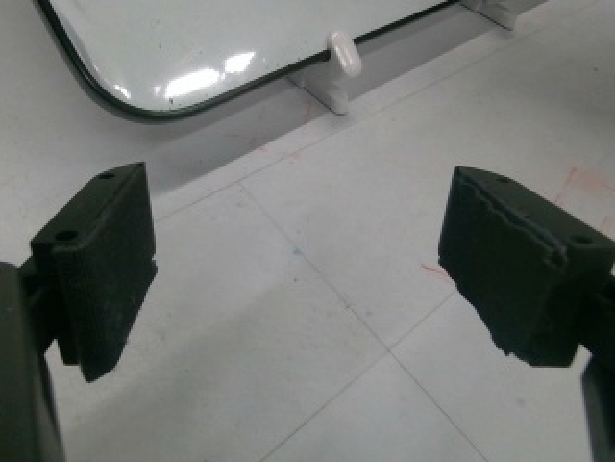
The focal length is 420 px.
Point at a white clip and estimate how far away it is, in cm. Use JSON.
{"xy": [319, 79], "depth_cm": 21.2}
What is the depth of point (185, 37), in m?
0.161
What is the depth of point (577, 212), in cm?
19.9
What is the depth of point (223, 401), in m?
0.133
